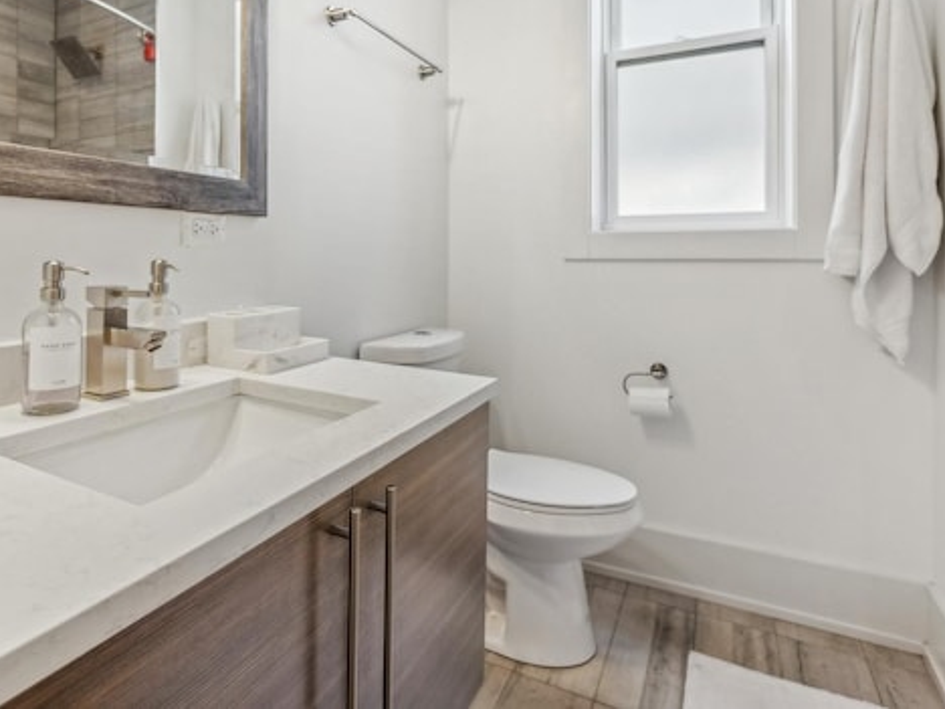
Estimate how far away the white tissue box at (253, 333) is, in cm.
123.0
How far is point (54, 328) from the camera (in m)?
0.85
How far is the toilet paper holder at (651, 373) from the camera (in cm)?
188.3
